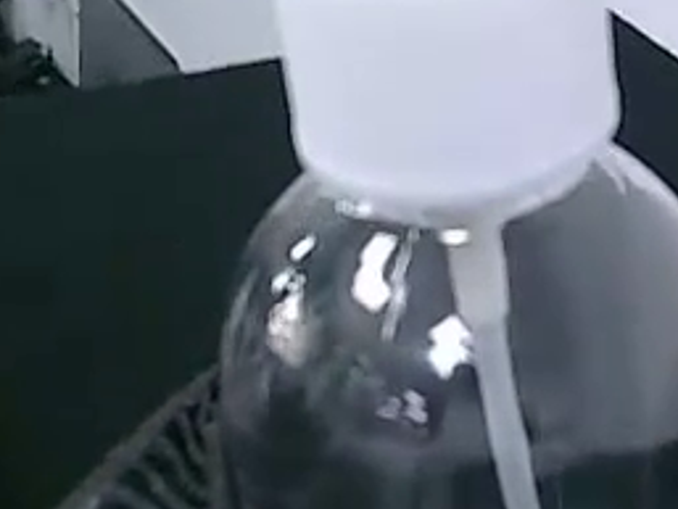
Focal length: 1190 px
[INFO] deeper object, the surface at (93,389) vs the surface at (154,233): The surface at (154,233)
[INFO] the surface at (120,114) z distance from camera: 43.3cm
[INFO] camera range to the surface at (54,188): 40.0cm
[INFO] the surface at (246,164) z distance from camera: 41.1cm
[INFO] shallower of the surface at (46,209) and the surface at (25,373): The surface at (25,373)
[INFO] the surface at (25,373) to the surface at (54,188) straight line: 8.2cm
